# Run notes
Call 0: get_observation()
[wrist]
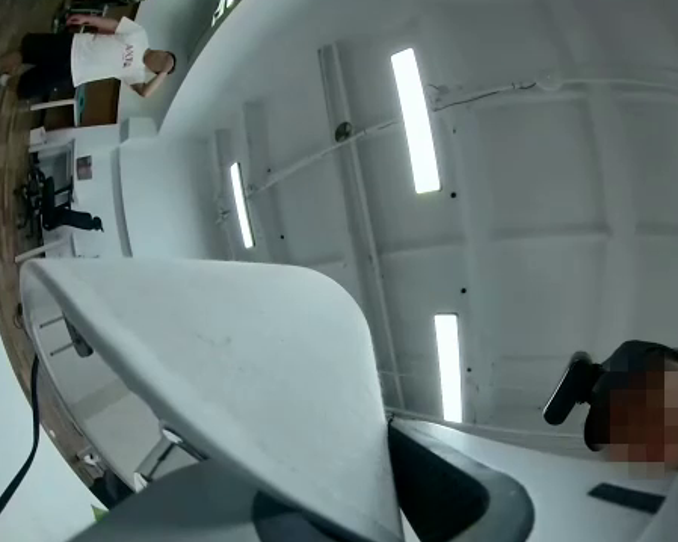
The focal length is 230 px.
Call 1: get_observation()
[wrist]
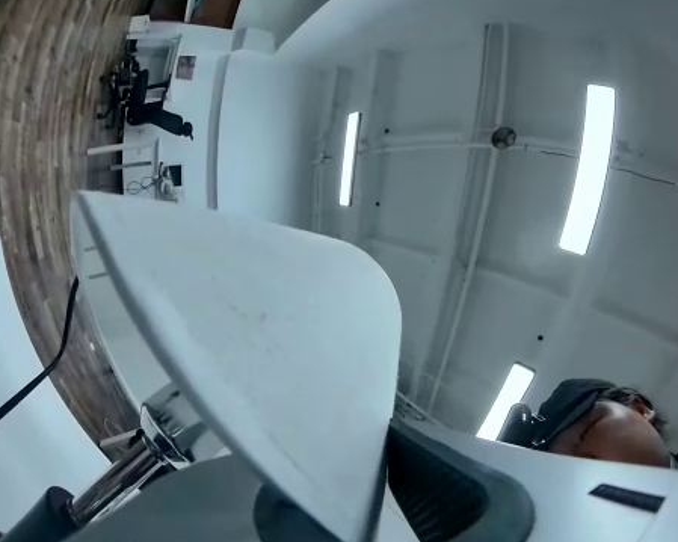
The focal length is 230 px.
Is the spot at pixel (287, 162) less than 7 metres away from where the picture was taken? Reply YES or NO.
YES

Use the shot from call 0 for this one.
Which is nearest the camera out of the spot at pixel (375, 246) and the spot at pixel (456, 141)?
The spot at pixel (456, 141)

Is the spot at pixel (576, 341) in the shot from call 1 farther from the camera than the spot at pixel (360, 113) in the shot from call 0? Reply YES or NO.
NO

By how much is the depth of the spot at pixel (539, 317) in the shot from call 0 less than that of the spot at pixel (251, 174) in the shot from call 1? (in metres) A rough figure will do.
1.8 metres

